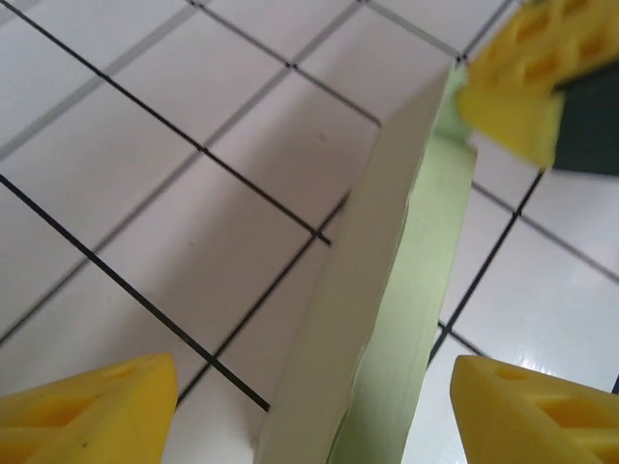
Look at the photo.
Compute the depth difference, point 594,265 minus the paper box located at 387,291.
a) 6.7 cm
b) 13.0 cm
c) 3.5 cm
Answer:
b
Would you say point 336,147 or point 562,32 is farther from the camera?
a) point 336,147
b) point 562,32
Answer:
a
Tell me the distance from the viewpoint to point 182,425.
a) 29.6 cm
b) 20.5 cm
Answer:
b
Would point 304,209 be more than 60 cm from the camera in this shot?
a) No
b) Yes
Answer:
a
